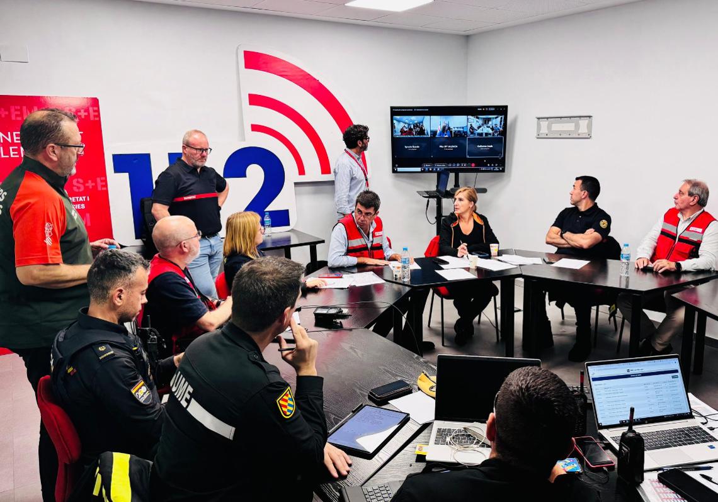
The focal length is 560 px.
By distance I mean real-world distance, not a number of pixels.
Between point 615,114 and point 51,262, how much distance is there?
5114 mm

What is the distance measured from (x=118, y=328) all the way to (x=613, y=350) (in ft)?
13.1

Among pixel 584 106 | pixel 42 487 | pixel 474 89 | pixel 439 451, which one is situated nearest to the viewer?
pixel 439 451

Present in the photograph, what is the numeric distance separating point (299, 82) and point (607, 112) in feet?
10.3

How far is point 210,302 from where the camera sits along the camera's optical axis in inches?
124

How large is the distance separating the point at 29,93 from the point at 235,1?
1.90 meters

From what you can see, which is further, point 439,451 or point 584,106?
point 584,106

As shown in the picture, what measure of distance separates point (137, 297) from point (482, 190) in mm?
4956

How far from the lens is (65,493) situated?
1.80 metres

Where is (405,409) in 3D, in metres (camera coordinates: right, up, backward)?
(0.18, -0.61, -2.13)

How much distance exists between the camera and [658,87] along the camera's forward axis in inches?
201

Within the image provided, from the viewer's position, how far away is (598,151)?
564cm

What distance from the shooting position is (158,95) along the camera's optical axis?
16.9 feet

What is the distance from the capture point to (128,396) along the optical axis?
6.00ft

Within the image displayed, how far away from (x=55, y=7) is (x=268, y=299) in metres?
4.23

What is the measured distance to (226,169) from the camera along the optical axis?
18.1 feet

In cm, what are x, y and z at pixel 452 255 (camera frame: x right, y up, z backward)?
(79, -3, -469)

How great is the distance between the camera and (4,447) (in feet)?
10.7

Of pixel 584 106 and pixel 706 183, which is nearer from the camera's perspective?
pixel 706 183

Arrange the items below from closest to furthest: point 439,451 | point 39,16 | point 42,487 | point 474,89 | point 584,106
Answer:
point 439,451, point 42,487, point 39,16, point 584,106, point 474,89

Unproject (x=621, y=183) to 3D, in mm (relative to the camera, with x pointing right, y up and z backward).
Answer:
(2586, 667, -5477)

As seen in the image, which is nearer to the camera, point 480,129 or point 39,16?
point 39,16

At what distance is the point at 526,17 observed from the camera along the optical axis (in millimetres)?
5789
